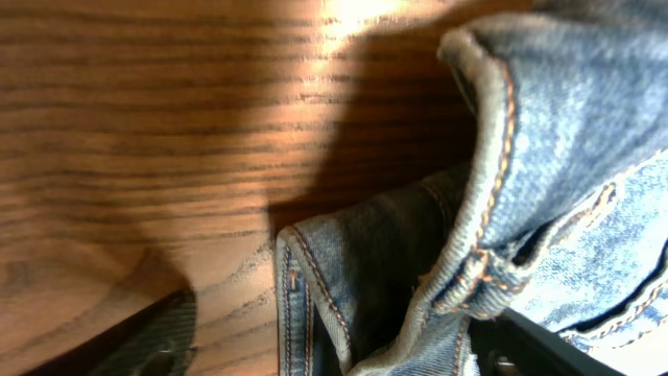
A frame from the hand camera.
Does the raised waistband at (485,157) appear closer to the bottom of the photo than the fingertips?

no

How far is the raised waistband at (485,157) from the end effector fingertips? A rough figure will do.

6 cm

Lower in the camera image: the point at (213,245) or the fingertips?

the fingertips

